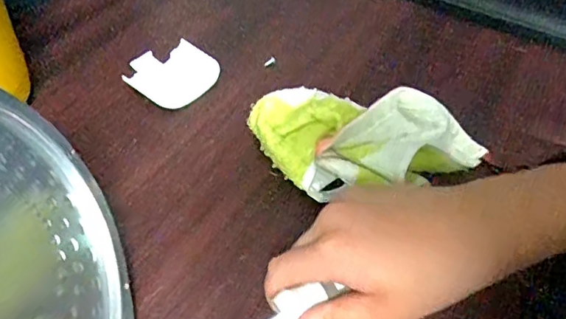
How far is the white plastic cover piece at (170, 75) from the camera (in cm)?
50.3
